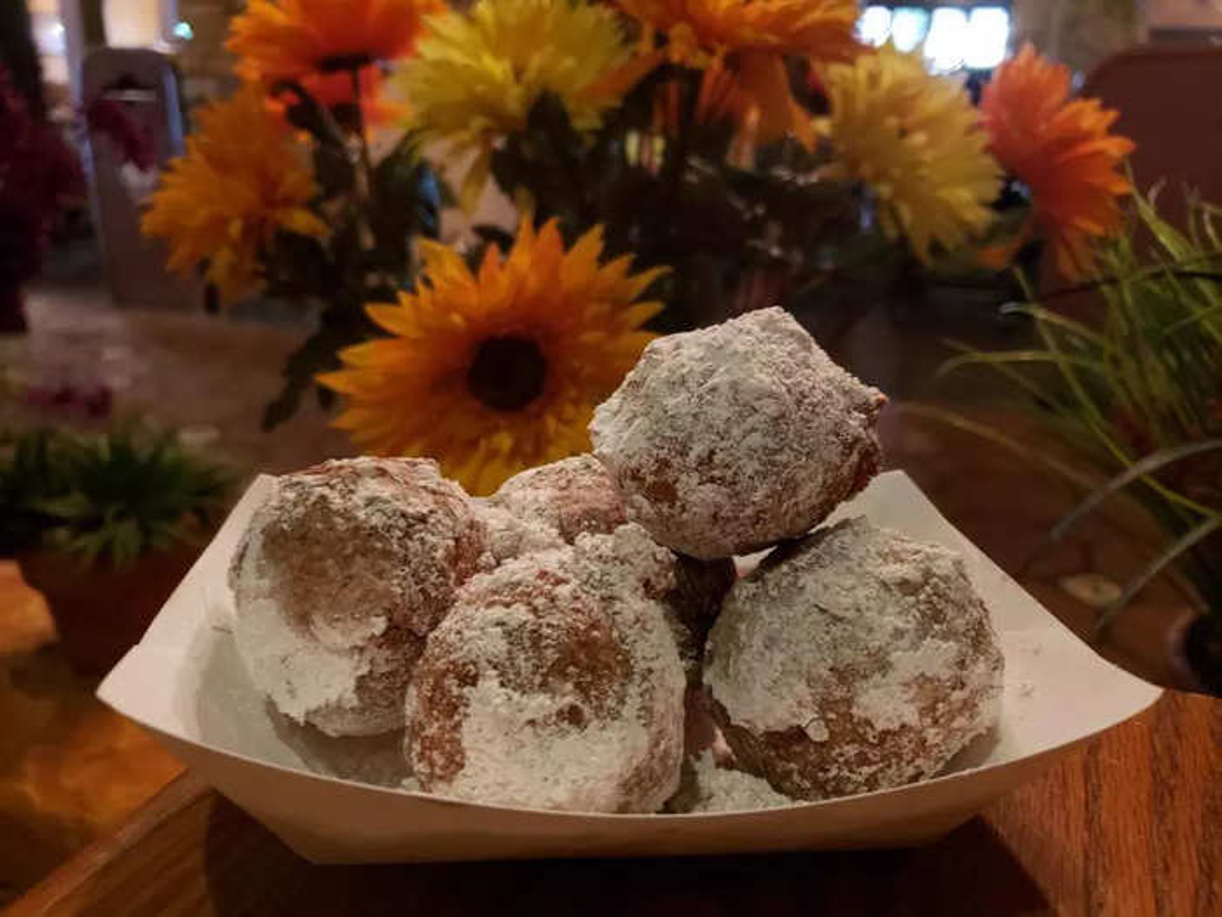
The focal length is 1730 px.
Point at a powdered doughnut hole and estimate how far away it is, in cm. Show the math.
Location: (854, 662)
Edge pixels: (714, 704), (990, 627)
Span in pixels = √((990 - 714)² + (704 - 627)²) = 287 px
Real span ≈ 4.7 cm
Distance = focal length · real span / span in pixels = 1730 · 4.7 / 287 = 28.3 cm
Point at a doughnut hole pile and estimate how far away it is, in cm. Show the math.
Location: (629, 603)
Edge pixels: (241, 613), (974, 592)
Span in pixels = √((974 - 241)² + (613 - 592)²) = 733 px
Real span ≈ 12.4 cm
Distance = focal length · real span / span in pixels = 1730 · 12.4 / 733 = 29.3 cm
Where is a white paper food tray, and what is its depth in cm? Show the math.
Location: (439, 830)
Edge pixels: (116, 708), (1154, 699)
Span in pixels = √((1154 - 116)² + (708 - 699)²) = 1038 px
Real span ≈ 17.0 cm
Distance = focal length · real span / span in pixels = 1730 · 17.0 / 1038 = 28.3 cm
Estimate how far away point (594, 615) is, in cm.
28.1
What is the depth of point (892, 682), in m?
0.28
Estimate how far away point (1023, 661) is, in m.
0.32
